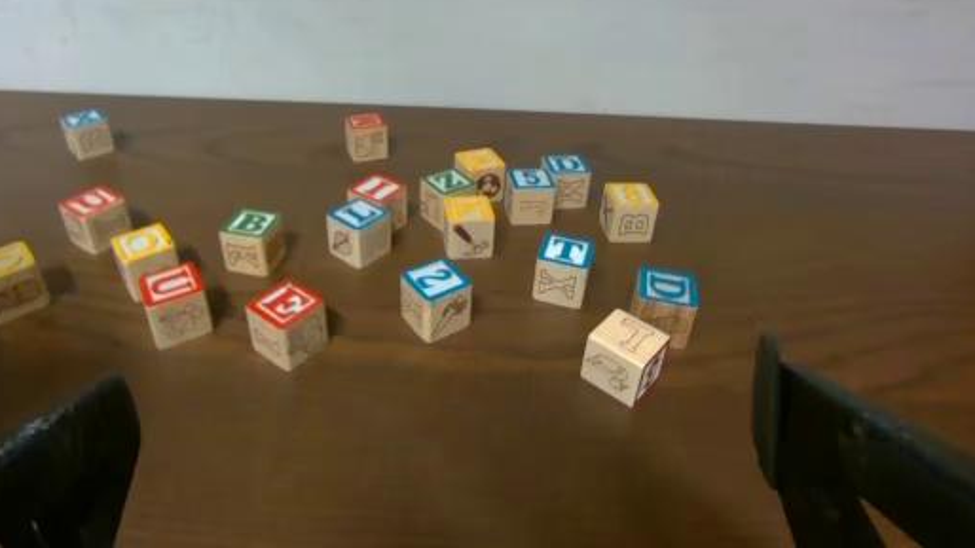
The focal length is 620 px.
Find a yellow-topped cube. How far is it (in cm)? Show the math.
Location: (467, 209)
Edge pixels: (469, 196), (469, 256)
Apparent size = 256 - 196 = 60 px
True size: about 4.0 cm
Depth = focal length * true size / apparent size = 620 * 4.0 / 60 = 41.3 cm
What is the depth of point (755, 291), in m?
0.39
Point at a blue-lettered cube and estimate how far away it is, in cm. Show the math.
Location: (437, 289)
Edge pixels: (403, 312), (471, 287)
Apparent size = sqrt((471 - 403)^2 + (312 - 287)^2) = 72 px
True size: about 4.1 cm
Depth = focal length * true size / apparent size = 620 * 4.1 / 72 = 35.3 cm
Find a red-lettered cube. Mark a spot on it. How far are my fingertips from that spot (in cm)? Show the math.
Where the fingertips would meet: pixel (436, 430), depth: about 9.5 cm
Red-lettered cube: pixel (285, 311), depth: about 31.4 cm
Forward = object depth - fingertip depth = 31.4 - 9.5 = 21.9 cm
Right of the fingertips: about -7.8 cm
Down from the fingertips: about 2.0 cm
Straight-line distance = sqrt(forward^2 + right^2 + down^2) = sqrt(21.9^2 + (-7.8)^2 + 2.0^2) = 23.3 cm
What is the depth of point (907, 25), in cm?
55.6
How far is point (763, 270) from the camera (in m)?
0.40
